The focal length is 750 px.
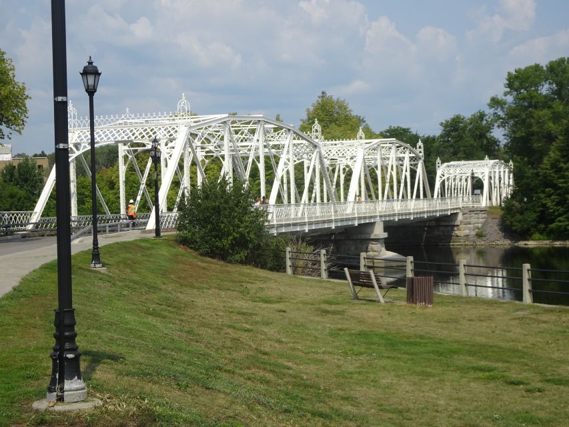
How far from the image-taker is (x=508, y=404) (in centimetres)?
1062

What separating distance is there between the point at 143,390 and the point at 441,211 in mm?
67041

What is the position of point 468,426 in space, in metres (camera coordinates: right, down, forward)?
(2.39, 2.76, 9.77)

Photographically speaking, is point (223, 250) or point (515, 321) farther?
point (223, 250)

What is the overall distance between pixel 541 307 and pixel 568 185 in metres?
51.5

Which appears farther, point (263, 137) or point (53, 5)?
point (263, 137)

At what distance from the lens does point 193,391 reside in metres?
9.12

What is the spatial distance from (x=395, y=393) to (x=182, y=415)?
4483 mm

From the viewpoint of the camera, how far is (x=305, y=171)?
62.2 m

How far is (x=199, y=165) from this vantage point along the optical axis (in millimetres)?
36219

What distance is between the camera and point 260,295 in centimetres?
2223

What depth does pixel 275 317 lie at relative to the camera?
59.3ft

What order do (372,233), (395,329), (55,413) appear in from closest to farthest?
(55,413)
(395,329)
(372,233)

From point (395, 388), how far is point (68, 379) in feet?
18.3

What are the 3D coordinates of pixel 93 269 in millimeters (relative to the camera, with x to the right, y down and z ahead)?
(-5142, 1519, 20312)

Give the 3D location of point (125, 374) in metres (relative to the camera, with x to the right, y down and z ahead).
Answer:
(-1.92, 1.95, 9.12)

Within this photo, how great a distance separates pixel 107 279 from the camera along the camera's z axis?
19062mm

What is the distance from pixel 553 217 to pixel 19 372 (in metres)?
65.7

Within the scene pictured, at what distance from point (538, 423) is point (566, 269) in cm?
3835

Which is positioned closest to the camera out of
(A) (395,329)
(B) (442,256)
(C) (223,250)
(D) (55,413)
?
(D) (55,413)

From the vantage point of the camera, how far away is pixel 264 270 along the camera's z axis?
29969mm

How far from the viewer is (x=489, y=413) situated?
403 inches
